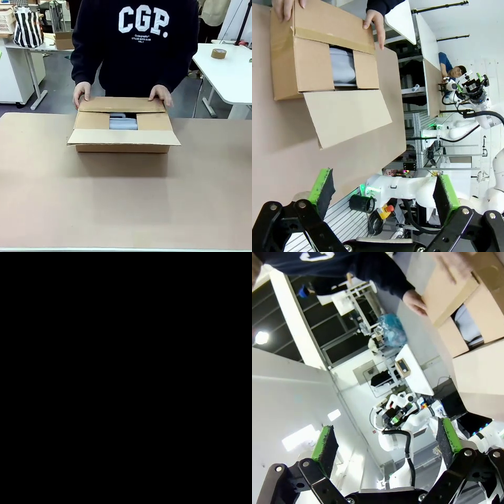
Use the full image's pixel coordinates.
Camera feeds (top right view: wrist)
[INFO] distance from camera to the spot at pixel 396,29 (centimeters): 115.1
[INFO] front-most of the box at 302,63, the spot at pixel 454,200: spot at pixel 454,200
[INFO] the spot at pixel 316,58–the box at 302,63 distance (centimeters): 4.2
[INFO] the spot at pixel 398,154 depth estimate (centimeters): 103.9
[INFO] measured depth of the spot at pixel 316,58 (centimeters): 40.3
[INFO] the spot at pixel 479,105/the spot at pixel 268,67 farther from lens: spot at pixel 479,105
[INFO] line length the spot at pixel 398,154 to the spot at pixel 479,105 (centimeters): 49.7
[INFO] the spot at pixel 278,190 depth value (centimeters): 40.5
